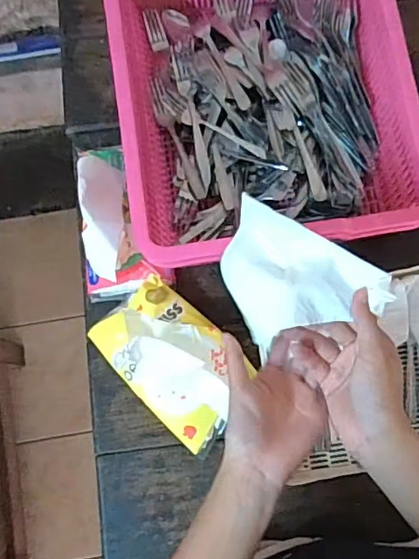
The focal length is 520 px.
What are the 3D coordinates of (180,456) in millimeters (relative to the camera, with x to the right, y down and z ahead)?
(-33, 205, 584)

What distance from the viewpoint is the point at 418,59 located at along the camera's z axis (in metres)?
0.674

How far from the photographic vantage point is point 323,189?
600mm

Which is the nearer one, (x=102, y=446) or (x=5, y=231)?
(x=102, y=446)

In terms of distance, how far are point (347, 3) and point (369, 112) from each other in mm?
130

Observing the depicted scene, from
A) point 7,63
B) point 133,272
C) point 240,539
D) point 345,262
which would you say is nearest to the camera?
point 240,539

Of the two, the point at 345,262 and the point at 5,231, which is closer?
the point at 345,262

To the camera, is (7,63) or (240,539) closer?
(240,539)

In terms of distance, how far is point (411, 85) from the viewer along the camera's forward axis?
21.61 inches

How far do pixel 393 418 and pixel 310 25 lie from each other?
488 mm

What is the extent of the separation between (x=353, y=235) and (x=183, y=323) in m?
0.210

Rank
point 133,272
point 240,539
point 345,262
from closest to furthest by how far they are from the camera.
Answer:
point 240,539 → point 345,262 → point 133,272

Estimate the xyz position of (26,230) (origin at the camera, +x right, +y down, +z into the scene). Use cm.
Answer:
(-46.4, -11.7, 138.7)

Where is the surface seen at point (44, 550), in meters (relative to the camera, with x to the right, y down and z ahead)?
(-0.384, 0.634, 1.179)

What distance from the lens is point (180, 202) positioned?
62.0cm

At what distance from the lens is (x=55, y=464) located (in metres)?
1.256

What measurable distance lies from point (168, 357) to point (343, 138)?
324mm

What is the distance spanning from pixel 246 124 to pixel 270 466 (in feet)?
1.367

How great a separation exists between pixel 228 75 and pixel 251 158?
102 millimetres

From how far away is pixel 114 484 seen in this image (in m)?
0.588

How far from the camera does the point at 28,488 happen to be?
3.949 ft

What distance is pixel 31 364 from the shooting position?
1.348 m

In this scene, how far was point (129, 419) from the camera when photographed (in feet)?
1.989
